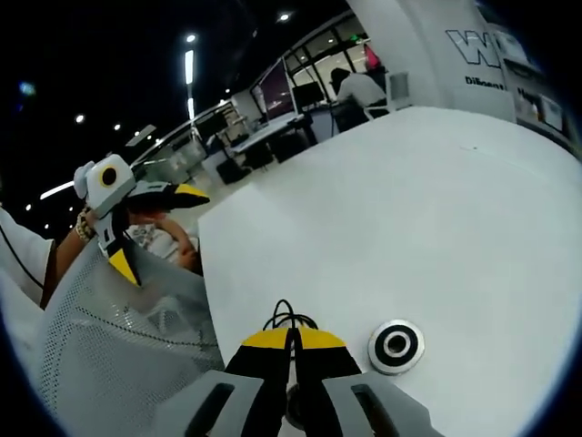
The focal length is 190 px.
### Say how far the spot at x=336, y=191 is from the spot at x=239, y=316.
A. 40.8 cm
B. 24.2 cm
B. 24.2 cm

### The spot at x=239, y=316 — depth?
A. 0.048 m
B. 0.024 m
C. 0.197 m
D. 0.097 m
C. 0.197 m

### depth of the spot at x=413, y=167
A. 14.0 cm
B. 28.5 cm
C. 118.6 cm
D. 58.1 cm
B. 28.5 cm

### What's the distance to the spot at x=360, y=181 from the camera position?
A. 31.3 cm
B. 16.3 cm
A. 31.3 cm

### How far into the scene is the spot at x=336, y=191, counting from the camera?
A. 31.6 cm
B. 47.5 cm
A. 31.6 cm

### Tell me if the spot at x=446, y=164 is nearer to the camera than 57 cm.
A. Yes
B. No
A. Yes

